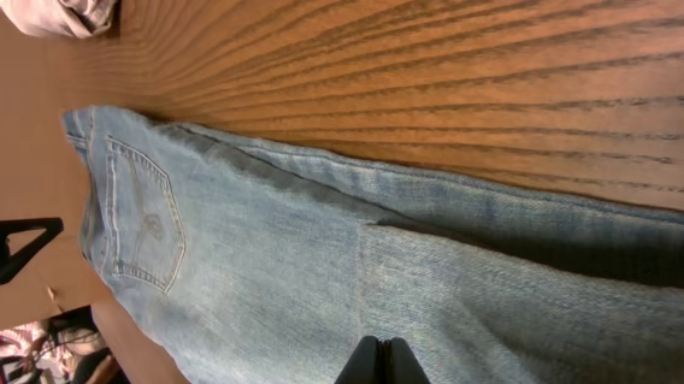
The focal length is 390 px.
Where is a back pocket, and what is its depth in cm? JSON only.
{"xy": [142, 222], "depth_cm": 36.9}
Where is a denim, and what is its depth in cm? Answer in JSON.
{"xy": [576, 306], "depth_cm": 11.7}
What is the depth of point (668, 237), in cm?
10.4
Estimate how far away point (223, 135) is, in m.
0.257
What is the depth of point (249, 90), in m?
0.234
